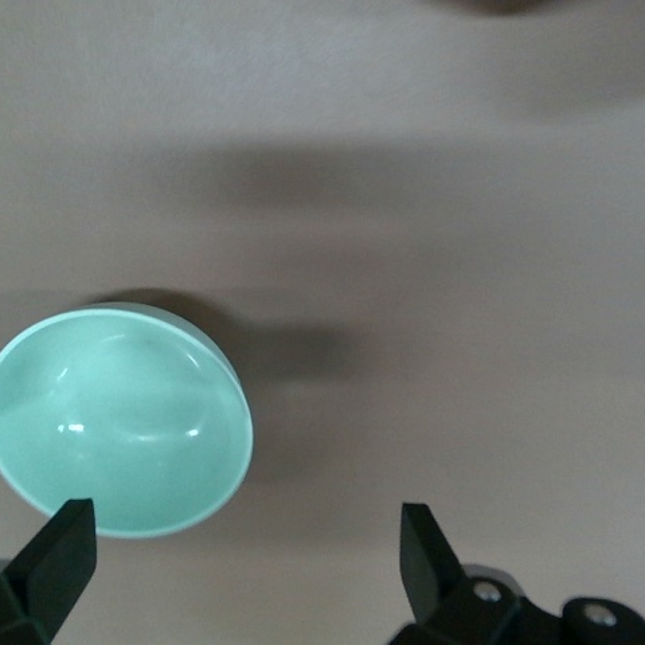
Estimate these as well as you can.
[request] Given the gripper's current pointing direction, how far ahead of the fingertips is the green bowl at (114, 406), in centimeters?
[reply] Roughly 14.4cm.
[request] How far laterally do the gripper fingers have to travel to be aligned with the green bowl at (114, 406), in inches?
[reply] It comes to 3.5in to the left.
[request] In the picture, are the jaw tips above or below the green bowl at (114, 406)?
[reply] The jaw tips appear below the green bowl at (114, 406) in the picture.
